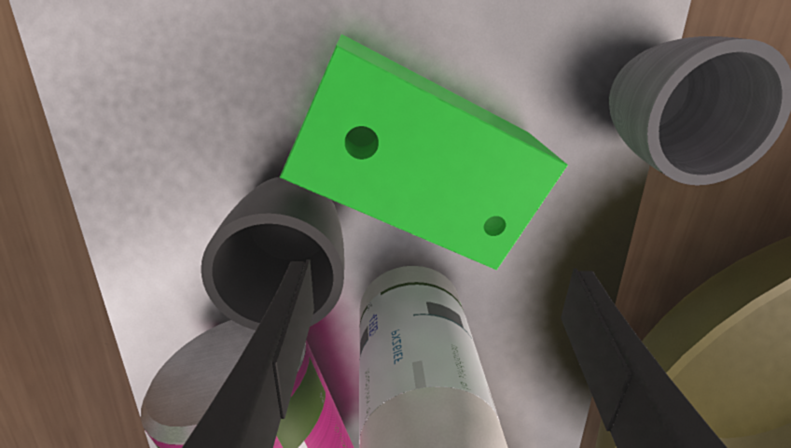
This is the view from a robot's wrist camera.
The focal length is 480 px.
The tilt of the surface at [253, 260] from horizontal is 83 degrees.
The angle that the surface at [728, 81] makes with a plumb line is 9 degrees.
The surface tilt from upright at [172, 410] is 0 degrees.
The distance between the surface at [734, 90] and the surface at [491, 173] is 10.4 cm.
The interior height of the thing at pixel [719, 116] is 4.2 cm.
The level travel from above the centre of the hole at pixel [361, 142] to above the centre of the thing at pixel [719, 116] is 12.6 cm.
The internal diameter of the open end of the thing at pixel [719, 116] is 4.3 cm.
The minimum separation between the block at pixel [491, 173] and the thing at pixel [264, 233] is 1.0 cm.
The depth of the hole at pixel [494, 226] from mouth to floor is 0.4 cm.
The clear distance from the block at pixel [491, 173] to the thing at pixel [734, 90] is 2.8 cm.
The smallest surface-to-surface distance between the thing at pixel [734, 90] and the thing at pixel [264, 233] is 11.8 cm.
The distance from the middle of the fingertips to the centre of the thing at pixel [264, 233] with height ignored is 6.0 cm.
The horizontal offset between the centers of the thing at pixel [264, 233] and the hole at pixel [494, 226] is 8.5 cm.
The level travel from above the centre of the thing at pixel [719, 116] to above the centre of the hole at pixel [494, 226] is 8.6 cm.
